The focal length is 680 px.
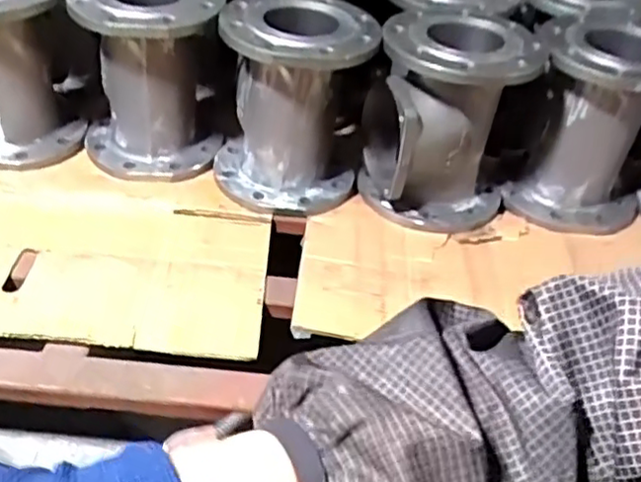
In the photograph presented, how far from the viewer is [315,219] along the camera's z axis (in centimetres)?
101.1

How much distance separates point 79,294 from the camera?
32.28 inches

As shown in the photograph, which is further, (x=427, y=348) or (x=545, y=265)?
(x=545, y=265)

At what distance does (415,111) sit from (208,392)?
0.476 meters

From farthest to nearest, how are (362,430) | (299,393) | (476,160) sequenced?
1. (476,160)
2. (299,393)
3. (362,430)

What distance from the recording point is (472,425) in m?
0.247

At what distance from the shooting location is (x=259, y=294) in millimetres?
860

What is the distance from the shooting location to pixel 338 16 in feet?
3.177

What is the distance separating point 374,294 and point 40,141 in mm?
568

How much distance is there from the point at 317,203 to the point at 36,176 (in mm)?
426

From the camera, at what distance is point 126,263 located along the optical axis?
0.864m

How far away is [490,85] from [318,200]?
0.994 feet

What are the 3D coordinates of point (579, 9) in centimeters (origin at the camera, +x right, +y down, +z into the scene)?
(34.0, -30.5, 93.2)

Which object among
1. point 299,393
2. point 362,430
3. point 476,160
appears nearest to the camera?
point 362,430

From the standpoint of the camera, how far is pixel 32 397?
0.734 meters

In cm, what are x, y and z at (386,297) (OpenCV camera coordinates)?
(8.3, 7.2, 86.1)

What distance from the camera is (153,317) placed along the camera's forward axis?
0.807 m

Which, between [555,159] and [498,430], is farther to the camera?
[555,159]

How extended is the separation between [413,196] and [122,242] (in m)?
0.428

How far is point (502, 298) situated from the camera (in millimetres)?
900

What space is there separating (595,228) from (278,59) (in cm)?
53.5

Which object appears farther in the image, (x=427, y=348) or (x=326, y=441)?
(x=427, y=348)

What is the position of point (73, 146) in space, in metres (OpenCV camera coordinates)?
(-0.392, -0.150, 1.057)
